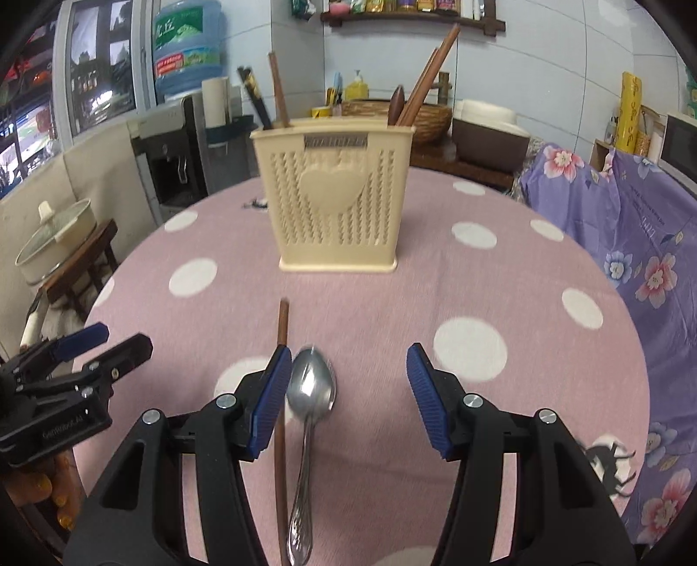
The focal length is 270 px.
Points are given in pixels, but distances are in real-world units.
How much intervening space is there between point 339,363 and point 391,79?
117.3 centimetres

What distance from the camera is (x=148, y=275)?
0.296 metres

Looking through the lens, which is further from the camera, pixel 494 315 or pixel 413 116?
pixel 494 315

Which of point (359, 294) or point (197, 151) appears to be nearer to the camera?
point (359, 294)

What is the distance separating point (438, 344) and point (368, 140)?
0.182 metres

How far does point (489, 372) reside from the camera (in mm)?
193

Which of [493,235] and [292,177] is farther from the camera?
[493,235]

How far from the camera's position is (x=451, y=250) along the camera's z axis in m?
0.324

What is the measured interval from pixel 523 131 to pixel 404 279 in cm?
60.6

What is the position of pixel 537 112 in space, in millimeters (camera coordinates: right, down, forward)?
(789, -707, 744)

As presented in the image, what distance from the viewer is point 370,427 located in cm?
16.6

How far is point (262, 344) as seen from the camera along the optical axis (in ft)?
0.728

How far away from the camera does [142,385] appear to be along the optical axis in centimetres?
17.8

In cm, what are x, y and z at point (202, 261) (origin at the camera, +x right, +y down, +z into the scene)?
(-19.4, -2.7, 31.7)

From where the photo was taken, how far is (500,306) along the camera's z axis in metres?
0.249

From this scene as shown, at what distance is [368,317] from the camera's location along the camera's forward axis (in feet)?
0.801

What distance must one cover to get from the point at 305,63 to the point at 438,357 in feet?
3.776

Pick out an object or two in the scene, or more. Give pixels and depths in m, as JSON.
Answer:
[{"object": "cream utensil holder", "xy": [340, 209], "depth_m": 0.244}, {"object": "single brown chopstick", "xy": [282, 331], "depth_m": 0.230}, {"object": "metal spoon", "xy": [312, 385], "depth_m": 0.176}]
